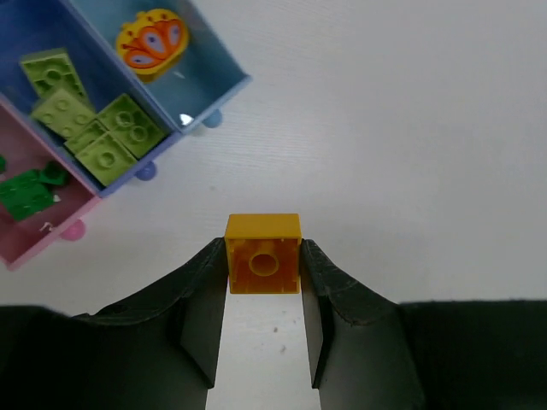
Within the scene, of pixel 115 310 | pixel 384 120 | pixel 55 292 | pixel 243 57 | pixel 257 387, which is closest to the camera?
pixel 115 310

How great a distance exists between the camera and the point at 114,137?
0.882 ft

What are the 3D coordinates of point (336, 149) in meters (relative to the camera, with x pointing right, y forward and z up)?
(0.070, 0.388, 0.070)

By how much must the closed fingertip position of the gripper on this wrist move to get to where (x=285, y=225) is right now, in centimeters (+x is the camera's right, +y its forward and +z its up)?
(1.0, -0.5, 1.0)

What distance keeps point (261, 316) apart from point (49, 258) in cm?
21.4

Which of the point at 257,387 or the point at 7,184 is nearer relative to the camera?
the point at 7,184

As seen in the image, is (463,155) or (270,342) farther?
(463,155)

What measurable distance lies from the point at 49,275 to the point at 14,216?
0.062 metres

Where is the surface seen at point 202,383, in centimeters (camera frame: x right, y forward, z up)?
(-2.2, 9.7, -5.1)

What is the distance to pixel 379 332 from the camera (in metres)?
0.044

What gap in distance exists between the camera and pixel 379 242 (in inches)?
16.58

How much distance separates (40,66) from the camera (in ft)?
0.828

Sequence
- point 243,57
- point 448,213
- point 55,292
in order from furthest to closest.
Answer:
point 448,213 > point 243,57 > point 55,292

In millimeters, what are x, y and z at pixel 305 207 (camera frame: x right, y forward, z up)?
(33, 379, 3)

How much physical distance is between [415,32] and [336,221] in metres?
0.260

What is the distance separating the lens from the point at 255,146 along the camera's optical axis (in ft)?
1.157

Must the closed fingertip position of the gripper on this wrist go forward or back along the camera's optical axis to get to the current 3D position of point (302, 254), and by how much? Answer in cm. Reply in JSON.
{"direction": "back", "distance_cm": 2.5}

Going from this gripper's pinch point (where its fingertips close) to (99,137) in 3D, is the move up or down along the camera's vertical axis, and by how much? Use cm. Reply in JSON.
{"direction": "up", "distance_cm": 7.6}

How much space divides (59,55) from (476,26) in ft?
1.651

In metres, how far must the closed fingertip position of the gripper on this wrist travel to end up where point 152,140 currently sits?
0.194

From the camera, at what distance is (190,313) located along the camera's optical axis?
0.274ft

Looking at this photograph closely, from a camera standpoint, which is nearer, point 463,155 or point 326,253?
point 326,253

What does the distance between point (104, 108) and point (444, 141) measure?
407 millimetres

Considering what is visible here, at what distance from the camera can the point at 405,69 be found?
41.6 cm

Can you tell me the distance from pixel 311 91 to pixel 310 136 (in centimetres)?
4.9

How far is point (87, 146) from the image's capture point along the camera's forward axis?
25.5cm

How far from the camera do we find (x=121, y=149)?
27.6 cm
